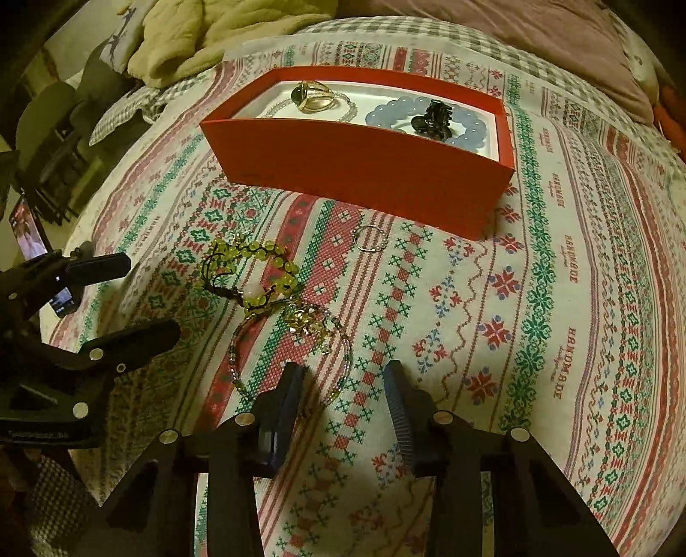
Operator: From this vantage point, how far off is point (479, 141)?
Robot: Approximately 11.7 centimetres
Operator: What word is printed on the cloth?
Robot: The word "HANDMADE" is printed on it.
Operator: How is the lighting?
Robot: Dim, with a yellowish tint
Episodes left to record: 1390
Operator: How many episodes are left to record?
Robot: 1390 episodes
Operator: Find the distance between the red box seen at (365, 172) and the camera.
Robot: Approximately 12.4 centimetres
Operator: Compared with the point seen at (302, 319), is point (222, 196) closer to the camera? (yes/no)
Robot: No
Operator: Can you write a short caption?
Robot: Gripper jaws reach over beaded bracelets and a ring near an open box of jewelry.
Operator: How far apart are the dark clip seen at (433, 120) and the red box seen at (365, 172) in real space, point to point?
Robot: Approximately 5.4 centimetres
